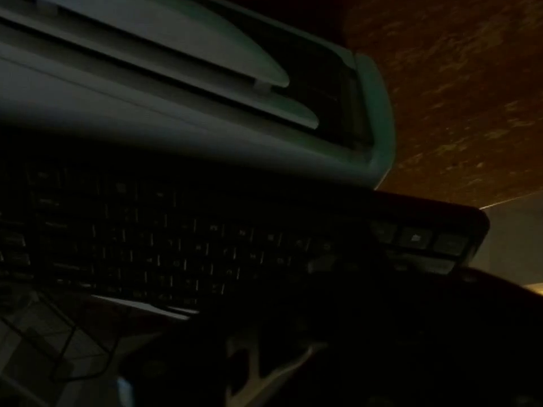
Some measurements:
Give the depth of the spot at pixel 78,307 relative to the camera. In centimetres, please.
180.9 centimetres or so.
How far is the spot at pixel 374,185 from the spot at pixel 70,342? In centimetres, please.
Estimated: 197.3 centimetres.
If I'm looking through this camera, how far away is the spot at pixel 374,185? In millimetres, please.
Close to 266 millimetres.
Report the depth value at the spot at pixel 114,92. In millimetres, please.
236 millimetres from the camera.
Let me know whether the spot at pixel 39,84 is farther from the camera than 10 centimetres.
Yep.
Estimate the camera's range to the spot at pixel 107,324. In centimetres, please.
I'd say 189.7 centimetres.
